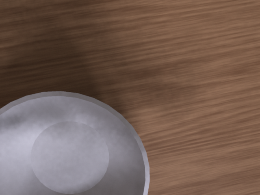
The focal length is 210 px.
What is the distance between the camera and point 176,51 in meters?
0.169

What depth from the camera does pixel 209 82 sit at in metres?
0.175

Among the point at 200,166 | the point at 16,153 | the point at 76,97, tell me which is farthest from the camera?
the point at 200,166

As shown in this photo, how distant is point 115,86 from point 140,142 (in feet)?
0.171

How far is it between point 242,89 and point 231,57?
2.9 cm

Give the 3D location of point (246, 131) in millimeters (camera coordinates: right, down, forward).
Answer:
(102, 30, 184)

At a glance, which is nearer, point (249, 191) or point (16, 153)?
point (16, 153)

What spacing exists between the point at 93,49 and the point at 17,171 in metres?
0.110

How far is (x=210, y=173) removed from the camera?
0.187 metres

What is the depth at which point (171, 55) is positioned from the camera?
0.169 meters

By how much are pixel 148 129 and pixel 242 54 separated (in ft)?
0.328

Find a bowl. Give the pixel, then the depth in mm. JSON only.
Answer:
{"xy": [69, 148], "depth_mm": 169}

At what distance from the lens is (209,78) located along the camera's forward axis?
0.174 m

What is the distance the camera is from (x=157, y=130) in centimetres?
17.7

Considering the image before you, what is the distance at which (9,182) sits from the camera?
0.156 m

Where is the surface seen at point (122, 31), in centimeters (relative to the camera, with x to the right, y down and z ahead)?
(-0.6, -5.1, 16.3)

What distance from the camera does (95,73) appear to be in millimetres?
166

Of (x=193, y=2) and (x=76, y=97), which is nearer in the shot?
(x=76, y=97)
